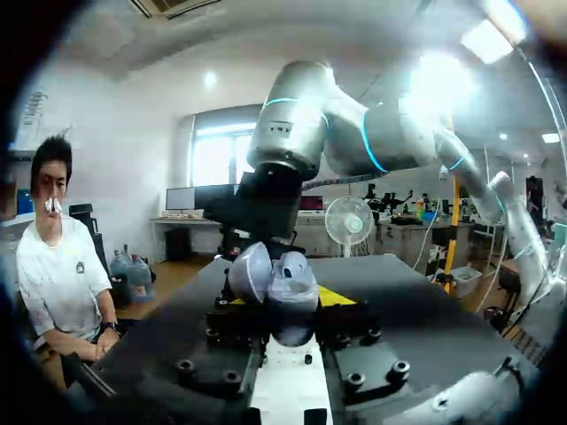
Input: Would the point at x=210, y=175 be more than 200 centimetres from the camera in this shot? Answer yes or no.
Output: Yes.
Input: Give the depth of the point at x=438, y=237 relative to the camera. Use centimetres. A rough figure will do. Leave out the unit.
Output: 144
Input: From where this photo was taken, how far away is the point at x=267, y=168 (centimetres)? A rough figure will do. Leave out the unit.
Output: 20
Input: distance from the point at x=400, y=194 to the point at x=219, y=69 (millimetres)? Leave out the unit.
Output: 3254
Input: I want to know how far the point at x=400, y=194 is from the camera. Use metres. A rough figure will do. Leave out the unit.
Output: 2.67
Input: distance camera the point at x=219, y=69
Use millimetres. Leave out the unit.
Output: 1694
